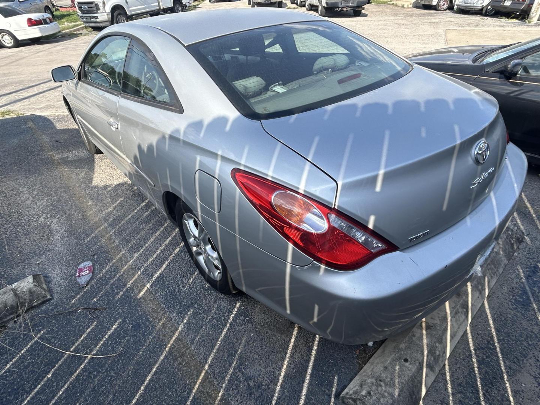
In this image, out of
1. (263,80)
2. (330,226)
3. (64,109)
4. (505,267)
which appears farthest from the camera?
(64,109)

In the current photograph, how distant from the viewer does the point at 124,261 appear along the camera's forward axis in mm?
2793

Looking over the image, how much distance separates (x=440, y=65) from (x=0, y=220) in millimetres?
4846

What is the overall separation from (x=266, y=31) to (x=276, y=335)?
6.51 ft

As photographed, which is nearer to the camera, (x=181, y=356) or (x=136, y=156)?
(x=181, y=356)

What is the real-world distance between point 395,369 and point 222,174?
51.9 inches

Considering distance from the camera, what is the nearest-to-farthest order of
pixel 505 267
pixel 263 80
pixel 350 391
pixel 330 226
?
1. pixel 330 226
2. pixel 350 391
3. pixel 263 80
4. pixel 505 267

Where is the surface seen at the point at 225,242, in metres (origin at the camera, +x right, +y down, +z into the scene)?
(-0.23, 0.21, 1.87)

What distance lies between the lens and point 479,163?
166 cm

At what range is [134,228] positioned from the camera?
315 cm

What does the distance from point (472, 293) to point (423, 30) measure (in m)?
11.1

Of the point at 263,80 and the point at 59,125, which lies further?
the point at 59,125

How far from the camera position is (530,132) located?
3355mm

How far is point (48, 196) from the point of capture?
372 centimetres

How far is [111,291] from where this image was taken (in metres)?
2.52

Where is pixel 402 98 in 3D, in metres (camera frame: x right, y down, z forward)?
(0.71, -0.56, 1.92)

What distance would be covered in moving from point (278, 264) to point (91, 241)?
2116 millimetres

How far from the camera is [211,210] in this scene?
6.10 feet

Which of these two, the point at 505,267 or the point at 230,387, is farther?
the point at 505,267

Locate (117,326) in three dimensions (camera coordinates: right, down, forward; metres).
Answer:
(-0.96, 0.79, 2.26)

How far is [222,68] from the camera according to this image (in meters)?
2.08

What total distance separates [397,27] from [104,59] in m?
11.1

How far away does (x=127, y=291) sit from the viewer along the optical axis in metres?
2.52
